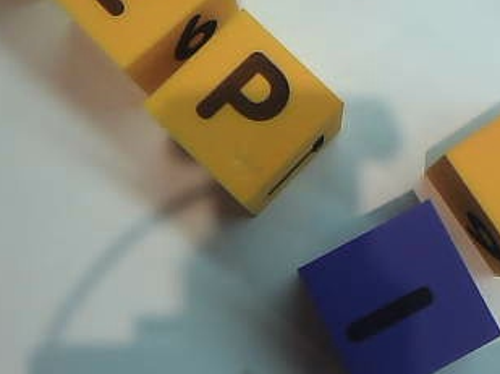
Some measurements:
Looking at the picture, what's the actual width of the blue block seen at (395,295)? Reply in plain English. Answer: Roughly 4.9 centimeters.
